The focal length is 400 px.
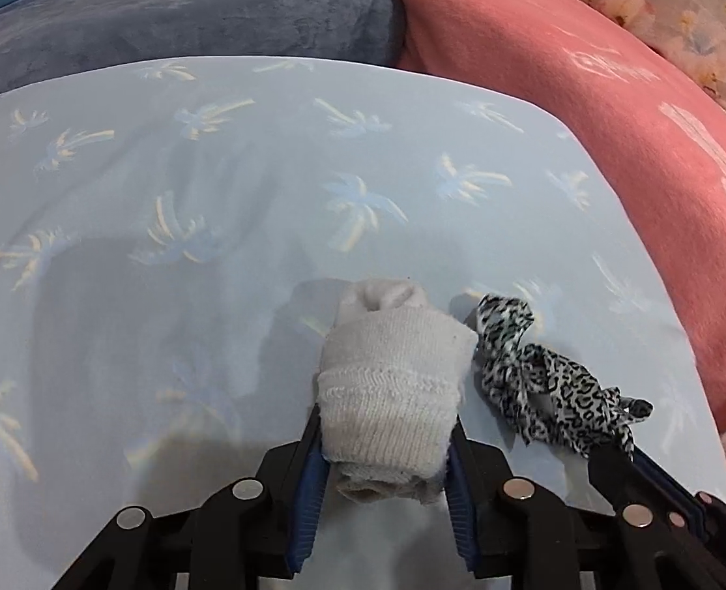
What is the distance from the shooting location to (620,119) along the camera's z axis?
313mm

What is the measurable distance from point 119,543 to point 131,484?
72mm

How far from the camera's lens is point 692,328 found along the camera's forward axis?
31.4cm

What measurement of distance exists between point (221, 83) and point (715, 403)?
1.858 ft

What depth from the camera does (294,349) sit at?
0.508ft

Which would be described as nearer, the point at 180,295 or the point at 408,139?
the point at 180,295

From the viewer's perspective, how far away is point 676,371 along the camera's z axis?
19.2cm

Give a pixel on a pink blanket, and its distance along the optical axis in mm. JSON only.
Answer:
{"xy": [670, 133], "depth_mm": 295}

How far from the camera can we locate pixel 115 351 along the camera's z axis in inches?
5.44

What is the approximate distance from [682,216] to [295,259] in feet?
1.197

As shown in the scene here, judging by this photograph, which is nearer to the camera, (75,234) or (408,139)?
(75,234)

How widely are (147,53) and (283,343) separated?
15.98 inches

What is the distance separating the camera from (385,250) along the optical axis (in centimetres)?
19.0

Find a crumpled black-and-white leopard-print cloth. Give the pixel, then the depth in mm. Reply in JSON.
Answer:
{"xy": [546, 387], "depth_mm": 145}

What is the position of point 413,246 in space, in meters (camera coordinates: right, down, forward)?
(0.025, -0.024, 0.194)

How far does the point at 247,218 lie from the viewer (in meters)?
0.184

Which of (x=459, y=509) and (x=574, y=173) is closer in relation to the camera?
(x=459, y=509)

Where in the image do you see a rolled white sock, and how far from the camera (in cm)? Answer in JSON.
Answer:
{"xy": [393, 399], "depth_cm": 9.0}

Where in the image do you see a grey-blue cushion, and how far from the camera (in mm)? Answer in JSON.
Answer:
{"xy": [181, 21], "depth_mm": 353}

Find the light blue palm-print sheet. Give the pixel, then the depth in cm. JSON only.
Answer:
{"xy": [181, 250], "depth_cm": 16.8}

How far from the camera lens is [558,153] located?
28.3 cm

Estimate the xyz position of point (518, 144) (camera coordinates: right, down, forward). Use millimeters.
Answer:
(115, -115, 271)
